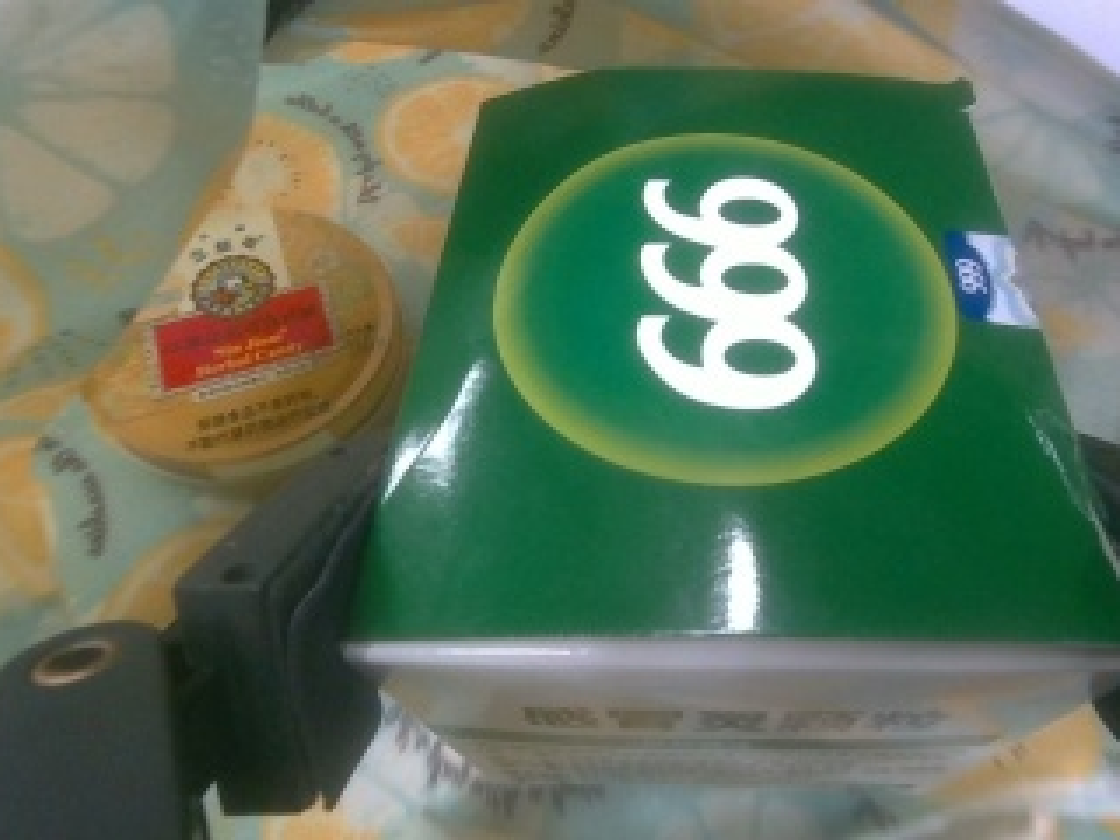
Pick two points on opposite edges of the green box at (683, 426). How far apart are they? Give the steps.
Physical size: about 6.5 cm
Edge pixels: (401, 421), (1073, 433)
Size in the image = sqrt((1073 - 401)^2 + (433 - 421)^2) = 672 px
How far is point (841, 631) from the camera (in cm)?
6.2
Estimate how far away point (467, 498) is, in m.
0.069
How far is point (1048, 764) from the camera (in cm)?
16.2
